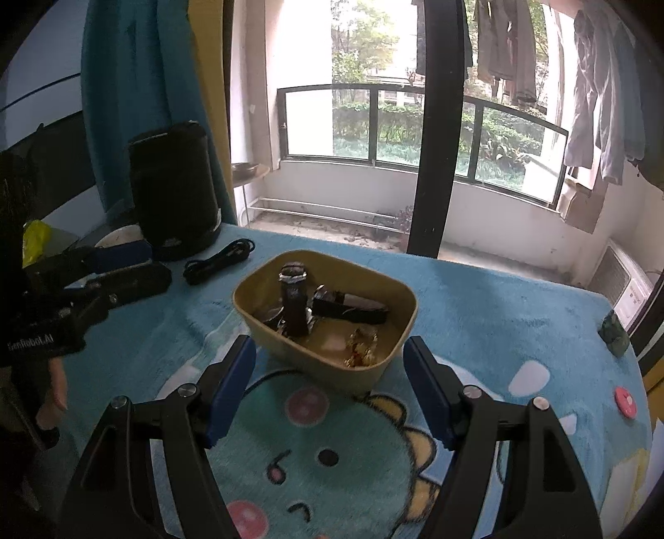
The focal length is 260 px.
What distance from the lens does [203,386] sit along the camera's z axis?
78 millimetres

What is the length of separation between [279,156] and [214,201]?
183.4 centimetres

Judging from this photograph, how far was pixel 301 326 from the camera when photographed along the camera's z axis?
23.7cm

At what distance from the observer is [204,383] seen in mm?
79

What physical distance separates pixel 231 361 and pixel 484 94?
6.189 feet

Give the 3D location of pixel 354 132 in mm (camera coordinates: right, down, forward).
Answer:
(179, -1040, 1647)

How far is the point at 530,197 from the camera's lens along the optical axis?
1374mm

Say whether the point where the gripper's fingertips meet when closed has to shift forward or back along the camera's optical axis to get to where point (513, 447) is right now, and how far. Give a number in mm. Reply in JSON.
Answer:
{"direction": "back", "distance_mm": 74}

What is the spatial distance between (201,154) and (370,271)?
0.850ft

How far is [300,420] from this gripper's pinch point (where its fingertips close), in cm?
10.2

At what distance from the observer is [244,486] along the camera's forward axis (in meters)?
0.13

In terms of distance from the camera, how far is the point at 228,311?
287 mm

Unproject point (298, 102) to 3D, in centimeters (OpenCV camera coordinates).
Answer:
(-23.7, -132.3, 162.2)

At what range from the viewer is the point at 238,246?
364mm

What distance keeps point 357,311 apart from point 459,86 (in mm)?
379

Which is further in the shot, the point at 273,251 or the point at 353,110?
the point at 353,110

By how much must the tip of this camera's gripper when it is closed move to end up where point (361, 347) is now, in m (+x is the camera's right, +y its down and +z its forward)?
(0.027, 0.028, 0.089)

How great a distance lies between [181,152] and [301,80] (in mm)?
1789

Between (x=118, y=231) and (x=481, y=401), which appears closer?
(x=481, y=401)

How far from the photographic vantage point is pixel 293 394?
0.670ft

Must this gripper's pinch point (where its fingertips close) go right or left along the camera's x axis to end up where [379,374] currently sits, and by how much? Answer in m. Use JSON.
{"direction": "right", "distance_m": 0.039}

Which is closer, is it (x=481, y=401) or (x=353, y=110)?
(x=481, y=401)

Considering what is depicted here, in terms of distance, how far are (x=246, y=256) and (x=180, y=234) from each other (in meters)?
0.12

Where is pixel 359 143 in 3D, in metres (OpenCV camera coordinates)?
(0.216, -0.964, 1.686)

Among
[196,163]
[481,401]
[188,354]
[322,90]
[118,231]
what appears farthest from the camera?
[322,90]

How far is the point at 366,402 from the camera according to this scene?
195mm

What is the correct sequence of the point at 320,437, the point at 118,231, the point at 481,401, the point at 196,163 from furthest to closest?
the point at 118,231, the point at 196,163, the point at 320,437, the point at 481,401
